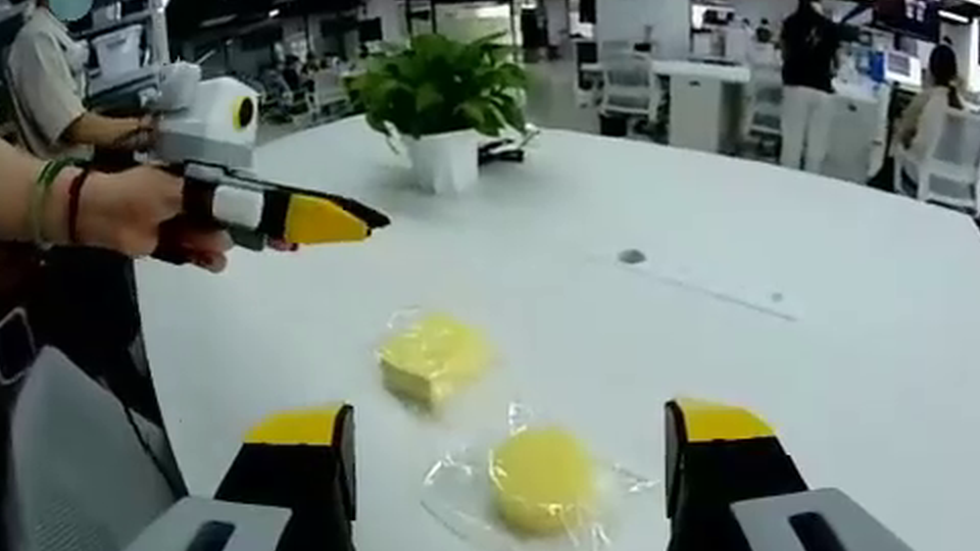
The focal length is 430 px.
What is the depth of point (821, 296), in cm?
45.0
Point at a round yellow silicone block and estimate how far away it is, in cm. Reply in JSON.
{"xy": [540, 470], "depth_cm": 27.1}
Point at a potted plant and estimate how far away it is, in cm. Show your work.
Location: (446, 92)
Edge pixels: (402, 138), (504, 53)
Apparent size = sqrt((504 - 402)**2 + (138 - 53)**2) = 133 px
Physical size ~ 26.4 cm
Depth = focal length * physical size / apparent size = 430 * 26.4 / 133 = 85.4 cm
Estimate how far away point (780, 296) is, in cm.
46.6
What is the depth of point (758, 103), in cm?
268.8
